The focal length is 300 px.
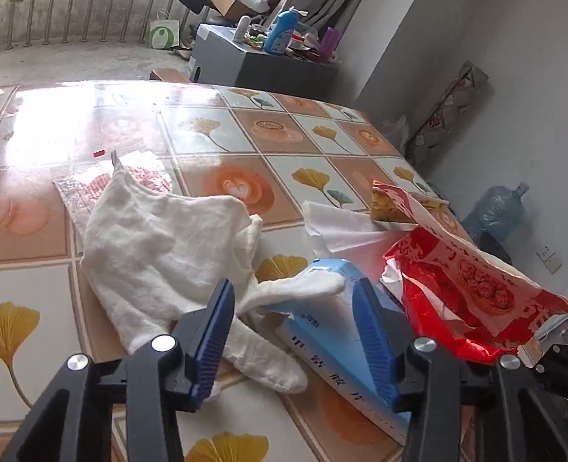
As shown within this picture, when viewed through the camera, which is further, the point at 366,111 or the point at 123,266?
the point at 366,111

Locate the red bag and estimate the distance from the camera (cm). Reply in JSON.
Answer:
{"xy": [459, 291], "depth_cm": 23.0}

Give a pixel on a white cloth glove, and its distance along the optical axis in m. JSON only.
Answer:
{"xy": [163, 247], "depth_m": 0.174}

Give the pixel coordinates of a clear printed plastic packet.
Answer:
(92, 186)

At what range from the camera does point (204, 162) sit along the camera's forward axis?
0.275 meters

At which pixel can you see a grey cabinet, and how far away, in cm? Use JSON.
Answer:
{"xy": [260, 63], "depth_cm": 93.3}

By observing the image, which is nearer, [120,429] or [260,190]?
[120,429]

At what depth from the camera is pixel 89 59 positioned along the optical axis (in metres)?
1.277

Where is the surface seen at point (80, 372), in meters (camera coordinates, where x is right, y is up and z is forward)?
(-0.055, -0.039, 0.060)

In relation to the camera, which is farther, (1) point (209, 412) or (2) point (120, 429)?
(1) point (209, 412)

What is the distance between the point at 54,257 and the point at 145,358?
0.137m

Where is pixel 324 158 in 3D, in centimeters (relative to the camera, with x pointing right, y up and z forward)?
(5.2, 9.2, 37.2)

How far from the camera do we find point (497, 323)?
20.5 centimetres

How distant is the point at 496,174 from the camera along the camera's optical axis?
4.421 ft

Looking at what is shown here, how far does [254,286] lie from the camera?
0.181m

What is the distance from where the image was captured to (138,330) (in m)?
0.141

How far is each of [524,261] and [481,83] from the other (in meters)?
1.023

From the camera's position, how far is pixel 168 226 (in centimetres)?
18.4

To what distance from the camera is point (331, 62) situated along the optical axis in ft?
3.967

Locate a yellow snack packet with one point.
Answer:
(392, 204)

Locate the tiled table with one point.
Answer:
[22, 229]

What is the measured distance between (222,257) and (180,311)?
4.3 centimetres

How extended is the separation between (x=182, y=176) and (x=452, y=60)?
5.978 feet
